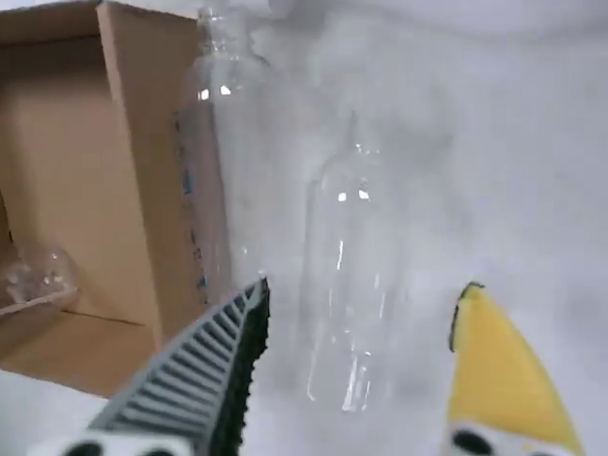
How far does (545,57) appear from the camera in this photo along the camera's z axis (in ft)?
0.525

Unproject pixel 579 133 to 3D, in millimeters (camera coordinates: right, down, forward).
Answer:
(102, -35, 162)

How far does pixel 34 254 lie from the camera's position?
300 mm

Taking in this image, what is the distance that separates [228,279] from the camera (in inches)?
9.26

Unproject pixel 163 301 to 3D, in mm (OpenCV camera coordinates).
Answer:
(-60, 31, 188)

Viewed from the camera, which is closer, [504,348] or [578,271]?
[504,348]

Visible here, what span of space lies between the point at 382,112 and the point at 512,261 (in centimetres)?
8.3

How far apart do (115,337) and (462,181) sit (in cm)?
21.2

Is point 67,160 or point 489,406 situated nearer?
point 489,406

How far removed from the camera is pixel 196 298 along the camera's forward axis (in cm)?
20.9

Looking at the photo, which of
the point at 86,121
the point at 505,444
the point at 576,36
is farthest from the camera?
the point at 86,121

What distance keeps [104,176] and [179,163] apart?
94 millimetres

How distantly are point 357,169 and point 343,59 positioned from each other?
48 mm

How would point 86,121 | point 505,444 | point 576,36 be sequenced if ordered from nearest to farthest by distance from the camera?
point 505,444 < point 576,36 < point 86,121

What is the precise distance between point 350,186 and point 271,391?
130 mm

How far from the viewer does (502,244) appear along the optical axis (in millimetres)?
182

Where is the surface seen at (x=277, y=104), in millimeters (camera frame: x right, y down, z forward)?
(-12, -58, 204)

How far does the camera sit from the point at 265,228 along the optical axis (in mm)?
224

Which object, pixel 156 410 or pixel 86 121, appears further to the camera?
pixel 86 121

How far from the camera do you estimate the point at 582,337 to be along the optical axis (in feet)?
0.591

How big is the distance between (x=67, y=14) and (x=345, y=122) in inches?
4.81

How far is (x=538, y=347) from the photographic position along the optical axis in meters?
0.188

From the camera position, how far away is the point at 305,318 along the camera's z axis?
0.228 metres
